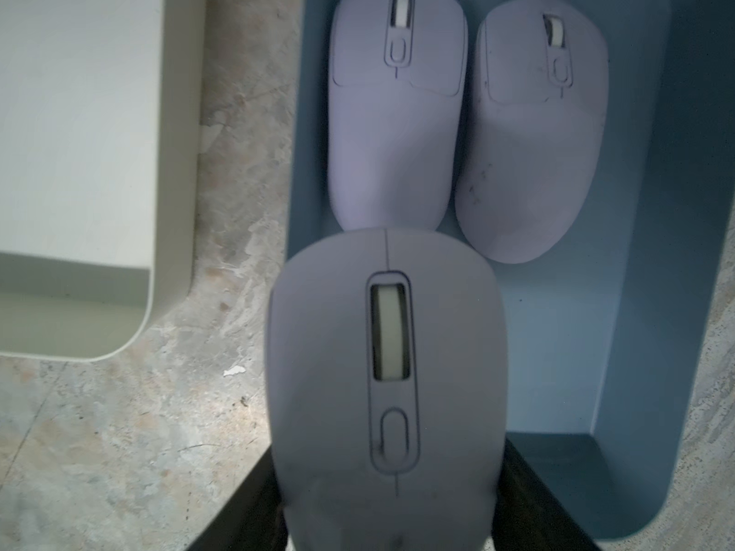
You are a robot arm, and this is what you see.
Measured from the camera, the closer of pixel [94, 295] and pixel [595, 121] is pixel [595, 121].
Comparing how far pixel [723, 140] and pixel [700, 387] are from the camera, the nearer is pixel [723, 140].
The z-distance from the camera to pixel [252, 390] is 17 centimeters.
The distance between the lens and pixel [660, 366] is 15 centimeters.
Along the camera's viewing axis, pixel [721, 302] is 17 centimeters out.
